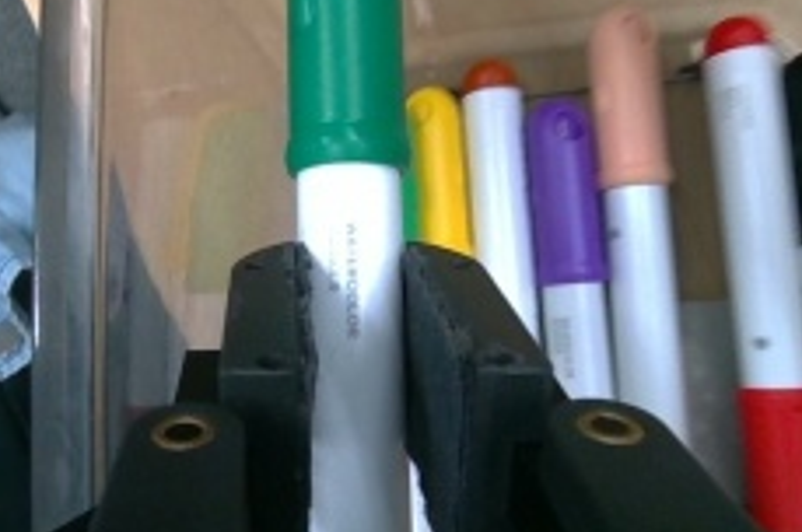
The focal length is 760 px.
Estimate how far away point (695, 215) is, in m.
0.20
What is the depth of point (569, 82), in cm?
21.0
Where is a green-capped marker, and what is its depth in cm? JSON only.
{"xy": [348, 61], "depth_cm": 10.0}
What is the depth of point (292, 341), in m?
0.08
